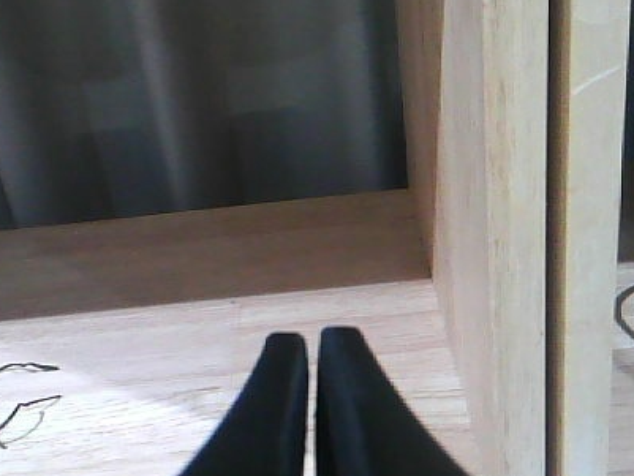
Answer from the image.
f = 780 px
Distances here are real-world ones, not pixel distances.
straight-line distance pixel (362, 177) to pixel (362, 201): 83 millimetres
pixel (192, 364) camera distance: 407 millimetres
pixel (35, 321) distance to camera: 463 millimetres
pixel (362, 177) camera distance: 637 millimetres
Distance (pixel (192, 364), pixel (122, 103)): 295 millimetres
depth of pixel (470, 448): 328 millimetres
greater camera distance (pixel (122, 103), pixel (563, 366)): pixel (122, 103)
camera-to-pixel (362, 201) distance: 558 millimetres
